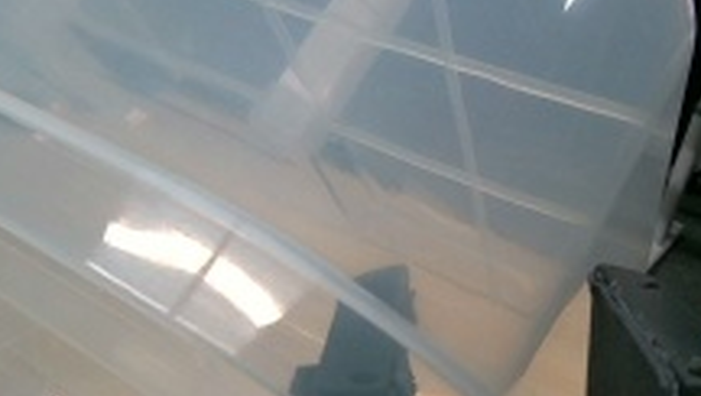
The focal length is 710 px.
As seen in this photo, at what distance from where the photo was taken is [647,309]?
0.278 feet

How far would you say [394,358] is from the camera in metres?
0.08

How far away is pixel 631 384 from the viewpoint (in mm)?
79

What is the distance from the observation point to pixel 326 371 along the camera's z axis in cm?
7.8

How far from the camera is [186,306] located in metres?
0.08

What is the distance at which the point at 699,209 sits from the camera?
189.8cm

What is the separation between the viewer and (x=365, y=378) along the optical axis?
0.08 meters

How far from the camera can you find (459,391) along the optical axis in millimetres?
78
